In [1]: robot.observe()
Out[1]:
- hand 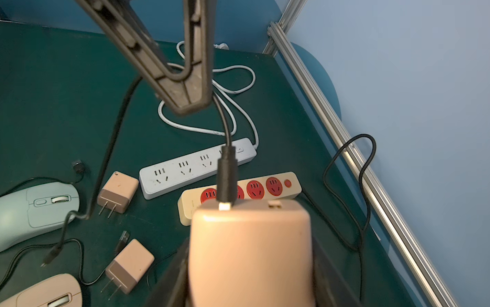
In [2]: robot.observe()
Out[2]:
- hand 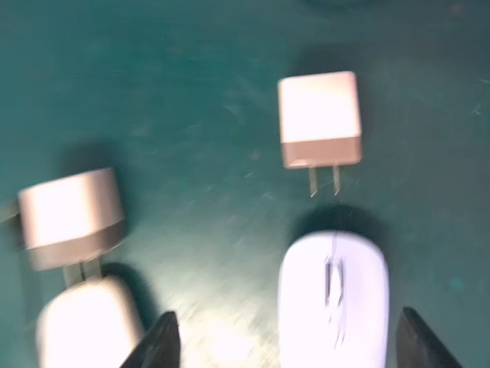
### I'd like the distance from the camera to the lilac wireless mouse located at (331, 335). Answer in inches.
7.6 inches or so.

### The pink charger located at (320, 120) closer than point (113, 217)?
Yes

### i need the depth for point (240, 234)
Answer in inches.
Close to 8.9 inches.

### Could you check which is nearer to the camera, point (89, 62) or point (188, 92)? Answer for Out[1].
Point (188, 92) is in front.

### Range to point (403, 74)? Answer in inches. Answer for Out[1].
Its depth is about 19.4 inches.

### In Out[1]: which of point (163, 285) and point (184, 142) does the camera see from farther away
It would be point (184, 142).

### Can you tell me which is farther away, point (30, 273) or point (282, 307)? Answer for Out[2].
Point (30, 273) is the more distant one.

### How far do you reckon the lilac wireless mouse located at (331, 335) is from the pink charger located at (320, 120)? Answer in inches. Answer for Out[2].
Somewhere around 4.1 inches.

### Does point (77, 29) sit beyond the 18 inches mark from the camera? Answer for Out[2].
No

